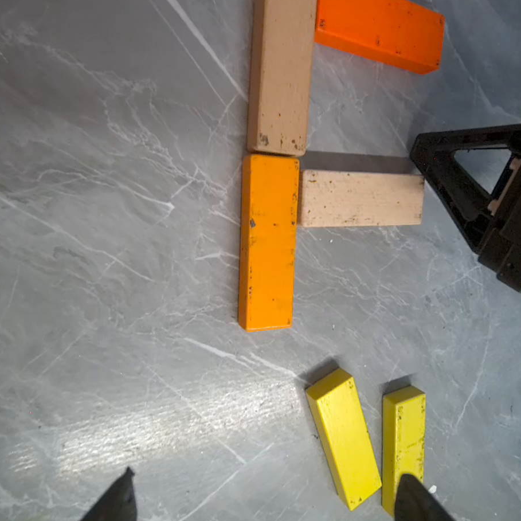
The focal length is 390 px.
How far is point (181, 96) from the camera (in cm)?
18.8
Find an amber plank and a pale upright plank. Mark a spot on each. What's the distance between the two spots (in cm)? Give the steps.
Amber plank: at (266, 238), depth: about 20.4 cm
Pale upright plank: at (281, 49), depth: about 19.1 cm
Difference in the image plane: about 8.7 cm
Depth difference = 20.4 - 19.1 = 1.3 cm
Distance = sqrt(difference in the image plane^2 + depth difference^2) = sqrt(8.7^2 + 1.3^2) = 8.8 cm
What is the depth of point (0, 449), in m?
0.179
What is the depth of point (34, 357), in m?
0.178
